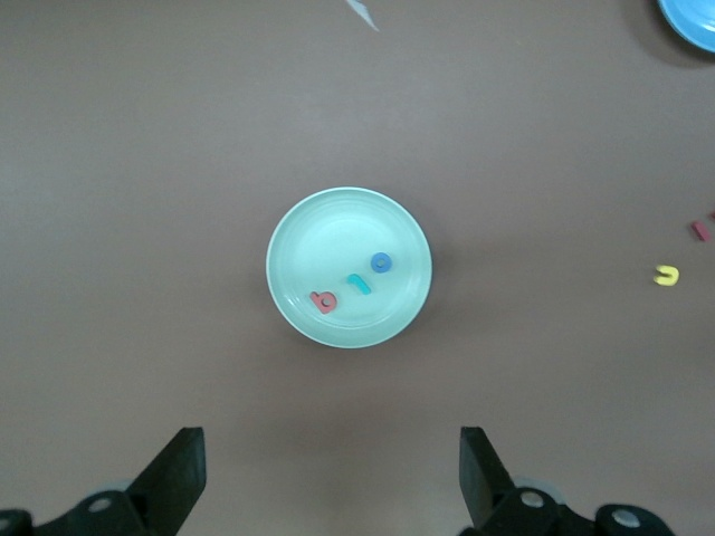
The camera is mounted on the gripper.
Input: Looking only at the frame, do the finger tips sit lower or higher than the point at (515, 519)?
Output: higher
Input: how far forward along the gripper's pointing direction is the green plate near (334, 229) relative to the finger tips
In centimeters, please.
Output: around 37.2 centimeters
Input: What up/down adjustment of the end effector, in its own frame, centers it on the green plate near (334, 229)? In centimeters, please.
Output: up 8.3 centimeters
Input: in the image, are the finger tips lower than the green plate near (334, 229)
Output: yes
